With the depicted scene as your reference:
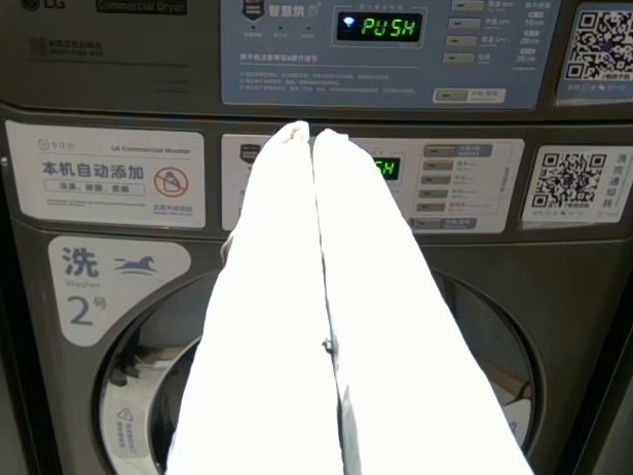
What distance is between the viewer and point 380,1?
54.3 cm

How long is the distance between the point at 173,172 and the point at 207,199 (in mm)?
43

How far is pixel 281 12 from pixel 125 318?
37.0 centimetres

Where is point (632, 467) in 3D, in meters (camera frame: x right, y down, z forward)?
(0.391, 0.285, 0.901)

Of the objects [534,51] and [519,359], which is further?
[519,359]

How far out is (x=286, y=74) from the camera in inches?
22.49

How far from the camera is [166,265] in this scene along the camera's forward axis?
0.68 m

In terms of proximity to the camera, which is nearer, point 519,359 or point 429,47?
point 429,47

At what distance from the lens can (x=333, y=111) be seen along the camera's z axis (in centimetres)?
59.4

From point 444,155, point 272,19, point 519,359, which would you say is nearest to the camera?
point 272,19

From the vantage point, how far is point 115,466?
85.2cm

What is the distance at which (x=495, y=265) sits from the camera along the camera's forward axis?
0.71m

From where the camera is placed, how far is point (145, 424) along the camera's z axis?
81.1 cm

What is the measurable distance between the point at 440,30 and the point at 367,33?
0.06 metres

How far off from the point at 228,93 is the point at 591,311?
1.532 feet

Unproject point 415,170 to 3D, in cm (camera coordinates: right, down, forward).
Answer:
(9.0, -6.3, 63.5)

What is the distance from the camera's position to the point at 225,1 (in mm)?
532

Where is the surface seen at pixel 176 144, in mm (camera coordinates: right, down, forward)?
(-129, -85, 604)

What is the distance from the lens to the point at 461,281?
0.72 m

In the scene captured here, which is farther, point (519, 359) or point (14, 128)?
point (519, 359)

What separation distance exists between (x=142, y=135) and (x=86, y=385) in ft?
1.12

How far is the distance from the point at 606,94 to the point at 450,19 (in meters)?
0.17

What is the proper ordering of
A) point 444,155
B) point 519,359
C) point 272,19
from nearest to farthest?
point 272,19, point 444,155, point 519,359
